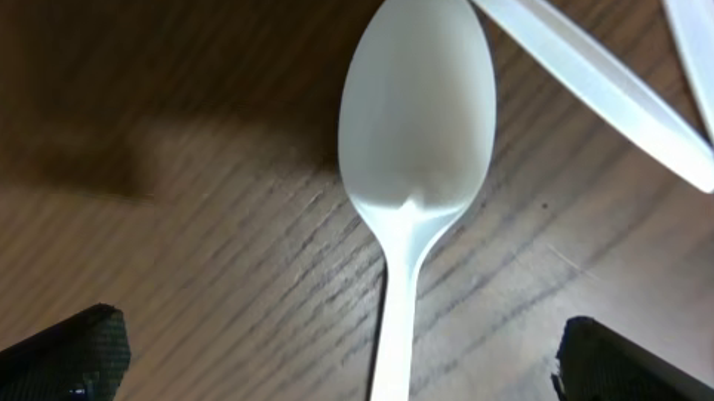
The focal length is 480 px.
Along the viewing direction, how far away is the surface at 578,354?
9.1 cm.

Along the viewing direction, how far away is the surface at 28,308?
13.4 cm.

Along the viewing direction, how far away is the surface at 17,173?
12.0 cm.

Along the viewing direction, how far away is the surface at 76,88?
11.2 cm.

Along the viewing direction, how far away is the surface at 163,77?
11.2 cm.

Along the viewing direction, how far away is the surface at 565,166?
12.2 cm.

